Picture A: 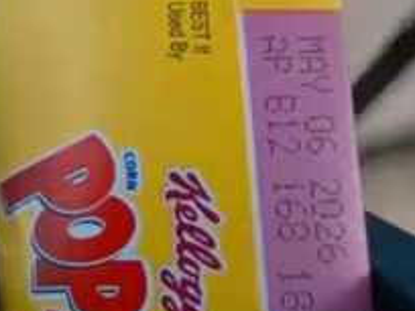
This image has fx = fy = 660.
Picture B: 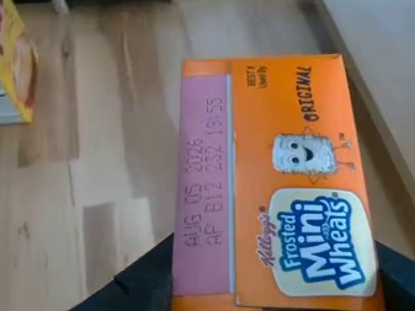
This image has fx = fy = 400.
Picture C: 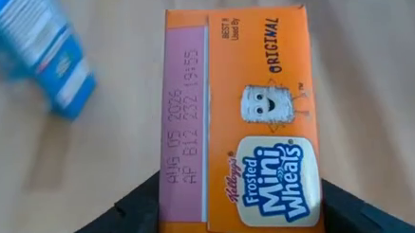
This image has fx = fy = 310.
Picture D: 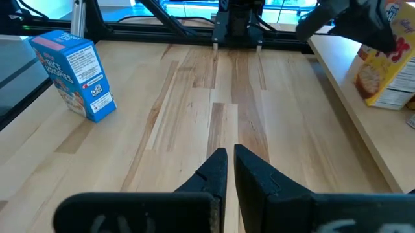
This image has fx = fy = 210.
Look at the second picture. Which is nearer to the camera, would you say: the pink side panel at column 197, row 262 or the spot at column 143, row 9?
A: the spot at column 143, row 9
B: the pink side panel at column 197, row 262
B
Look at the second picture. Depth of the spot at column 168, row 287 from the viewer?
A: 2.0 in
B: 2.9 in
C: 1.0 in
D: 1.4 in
B
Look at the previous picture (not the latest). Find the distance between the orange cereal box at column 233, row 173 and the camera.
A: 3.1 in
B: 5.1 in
A
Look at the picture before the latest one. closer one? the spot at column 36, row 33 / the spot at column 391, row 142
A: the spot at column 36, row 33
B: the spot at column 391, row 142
A
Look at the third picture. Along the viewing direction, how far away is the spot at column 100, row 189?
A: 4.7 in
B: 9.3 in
B
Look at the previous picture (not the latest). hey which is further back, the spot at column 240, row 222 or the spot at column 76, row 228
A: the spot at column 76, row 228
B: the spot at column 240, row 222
A
